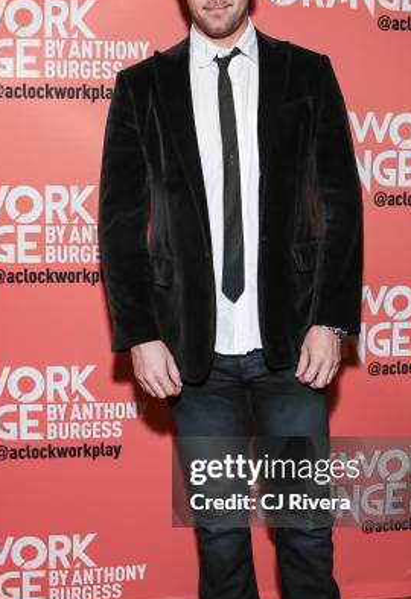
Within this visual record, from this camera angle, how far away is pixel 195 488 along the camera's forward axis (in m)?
2.19

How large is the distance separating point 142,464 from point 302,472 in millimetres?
873

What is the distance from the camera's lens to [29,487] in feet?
9.35

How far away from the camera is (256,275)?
2.12m

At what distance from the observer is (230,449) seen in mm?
2157

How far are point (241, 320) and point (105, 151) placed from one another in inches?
22.6

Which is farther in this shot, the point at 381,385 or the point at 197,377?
the point at 381,385

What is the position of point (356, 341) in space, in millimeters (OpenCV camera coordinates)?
(544, 151, 2908)

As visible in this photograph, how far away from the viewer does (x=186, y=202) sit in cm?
209

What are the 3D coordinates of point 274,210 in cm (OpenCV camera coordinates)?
(18, -23, 209)

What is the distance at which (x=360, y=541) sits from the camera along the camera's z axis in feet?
9.83

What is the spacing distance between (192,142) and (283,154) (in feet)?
0.78

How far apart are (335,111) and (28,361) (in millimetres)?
1340

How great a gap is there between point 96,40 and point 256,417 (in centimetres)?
136

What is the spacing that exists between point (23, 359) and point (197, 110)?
1.12 m

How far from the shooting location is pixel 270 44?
2.21 m

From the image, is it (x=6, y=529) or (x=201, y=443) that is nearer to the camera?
(x=201, y=443)

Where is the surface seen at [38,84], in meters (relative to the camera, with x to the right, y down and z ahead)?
(-0.54, -0.70, 2.71)

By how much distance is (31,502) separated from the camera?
2.86 metres

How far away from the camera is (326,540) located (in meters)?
2.15

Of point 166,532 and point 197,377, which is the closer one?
point 197,377
